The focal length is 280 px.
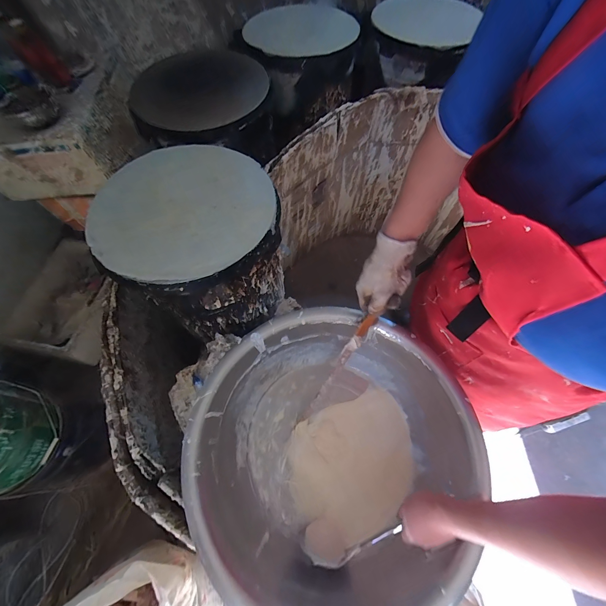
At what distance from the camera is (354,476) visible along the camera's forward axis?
59.2 centimetres

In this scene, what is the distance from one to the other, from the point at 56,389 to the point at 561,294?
1.749 m

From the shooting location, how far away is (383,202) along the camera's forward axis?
1.409 metres

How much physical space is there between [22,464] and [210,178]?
38.49 inches

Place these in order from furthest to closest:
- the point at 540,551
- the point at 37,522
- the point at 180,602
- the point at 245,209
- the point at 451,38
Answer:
the point at 37,522 → the point at 451,38 → the point at 180,602 → the point at 245,209 → the point at 540,551

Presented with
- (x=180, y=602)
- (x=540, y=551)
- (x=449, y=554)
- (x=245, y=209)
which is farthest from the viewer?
(x=180, y=602)

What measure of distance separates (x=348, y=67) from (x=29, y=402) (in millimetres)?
1519

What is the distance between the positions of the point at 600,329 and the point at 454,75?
307 millimetres

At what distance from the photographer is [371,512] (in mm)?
561

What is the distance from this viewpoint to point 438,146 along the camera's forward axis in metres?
0.366

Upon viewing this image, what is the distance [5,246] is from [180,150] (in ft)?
3.212

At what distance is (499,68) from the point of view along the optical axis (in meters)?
0.260

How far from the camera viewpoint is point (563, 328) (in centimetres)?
23.1

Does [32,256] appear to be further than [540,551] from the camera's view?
Yes

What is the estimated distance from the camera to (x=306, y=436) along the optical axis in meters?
0.627

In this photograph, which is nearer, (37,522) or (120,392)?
(120,392)

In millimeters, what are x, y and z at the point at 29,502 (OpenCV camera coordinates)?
(-1026, 746, 1040)

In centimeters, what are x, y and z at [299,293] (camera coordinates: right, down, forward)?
(-2.1, -5.0, 149.5)

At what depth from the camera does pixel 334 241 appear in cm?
160.7

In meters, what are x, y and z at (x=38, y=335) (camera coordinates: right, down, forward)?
(-1.190, 0.146, 1.249)

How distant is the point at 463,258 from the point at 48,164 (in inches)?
41.85

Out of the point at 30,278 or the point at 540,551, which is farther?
the point at 30,278

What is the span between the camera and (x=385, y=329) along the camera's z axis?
0.561 meters
